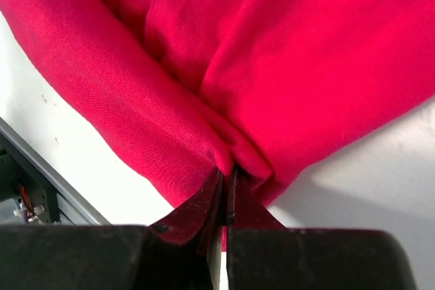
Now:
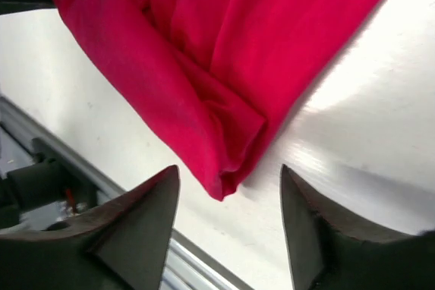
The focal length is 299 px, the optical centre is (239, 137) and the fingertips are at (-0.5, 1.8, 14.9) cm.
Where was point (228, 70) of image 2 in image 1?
[226, 99]
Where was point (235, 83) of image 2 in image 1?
[236, 117]
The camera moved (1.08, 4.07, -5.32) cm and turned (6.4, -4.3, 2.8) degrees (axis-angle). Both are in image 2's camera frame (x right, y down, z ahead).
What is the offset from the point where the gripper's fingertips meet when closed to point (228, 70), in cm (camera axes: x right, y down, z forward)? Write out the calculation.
Same point in image 1: (226, 99)
Lens distortion: small
Corrected for the turn = (226, 99) rotated by (-6.4, 4.3, -2.8) degrees = (247, 133)
Parallax in y = 133 - 70 = 63 px
Pixels from centre = 133 - 137 = -4 px
Depth = (focal length * move down - pixels from centre * move ahead) / parallax = (299 * 4.07 - (-4) * (-5.32)) / 63 = (1216.93 - 21.28) / 63 = 1195.65 / 63 = 19.0 cm
Right of the camera = (x - centre x) * depth / focal length = (228 - 239) * 19.0 / 299 = -0.7 cm
Down from the camera = (y - centre y) * depth / focal length = (70 - 137) * 19.0 / 299 = -4.3 cm
Offset = (right, down, depth) - fingertips = (-0.7, -4.3, 19.0) - (-0.5, 1.8, 14.9) = (-0.2, -6.1, 4.1) cm
Would closing now pinch that exact spot? no
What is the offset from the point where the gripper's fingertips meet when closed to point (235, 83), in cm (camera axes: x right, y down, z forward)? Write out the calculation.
Same point in image 1: (236, 117)
Lens distortion: small
Corrected for the turn = (236, 117) rotated by (-6.4, 4.3, -2.8) degrees = (258, 150)
Parallax in y = 150 - 83 = 67 px
Pixels from centre = 150 - 137 = 13 px
Depth = (focal length * move down - pixels from centre * move ahead) / parallax = (299 * 4.07 - 13 * (-5.32)) / 67 = (1216.93 - (-69.16)) / 67 = 1286.09 / 67 = 19.2 cm
Right of the camera = (x - centre x) * depth / focal length = (235 - 239) * 19.2 / 299 = -0.3 cm
Down from the camera = (y - centre y) * depth / focal length = (83 - 137) * 19.2 / 299 = -3.5 cm
Offset = (right, down, depth) - fingertips = (-0.3, -3.5, 19.2) - (-0.5, 1.8, 14.9) = (0.2, -5.3, 4.3) cm
Would closing now pinch that exact spot? no
